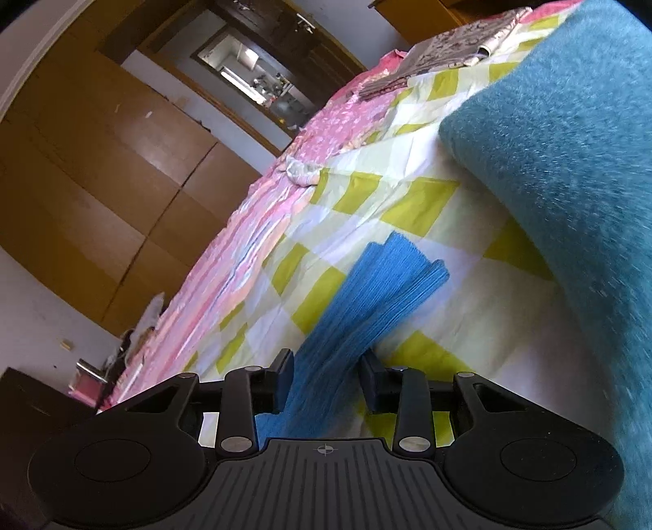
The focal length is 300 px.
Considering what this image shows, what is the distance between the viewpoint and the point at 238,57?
3330 mm

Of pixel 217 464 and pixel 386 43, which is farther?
pixel 386 43

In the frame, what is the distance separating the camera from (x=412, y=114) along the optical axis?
34.7 centimetres

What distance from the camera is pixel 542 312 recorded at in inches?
4.11

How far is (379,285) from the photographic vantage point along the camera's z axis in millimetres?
168

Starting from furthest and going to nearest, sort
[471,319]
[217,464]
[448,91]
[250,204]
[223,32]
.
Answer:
[223,32], [250,204], [448,91], [471,319], [217,464]

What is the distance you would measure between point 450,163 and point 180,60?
403.3cm

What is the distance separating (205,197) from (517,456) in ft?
6.871

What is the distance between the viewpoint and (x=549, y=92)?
8.3 centimetres

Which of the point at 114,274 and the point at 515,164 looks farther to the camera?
the point at 114,274

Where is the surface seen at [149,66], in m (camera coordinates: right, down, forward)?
(-1.394, -1.692, 1.633)

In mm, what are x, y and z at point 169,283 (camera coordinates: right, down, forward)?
(-1103, 10, 1941)

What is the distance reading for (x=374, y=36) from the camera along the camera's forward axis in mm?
1471

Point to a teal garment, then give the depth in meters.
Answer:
[570,171], 0.071 meters

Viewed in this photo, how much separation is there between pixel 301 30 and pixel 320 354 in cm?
243.8

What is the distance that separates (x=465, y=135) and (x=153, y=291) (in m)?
2.200

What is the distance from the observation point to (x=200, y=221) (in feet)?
6.221

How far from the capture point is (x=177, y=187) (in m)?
1.774
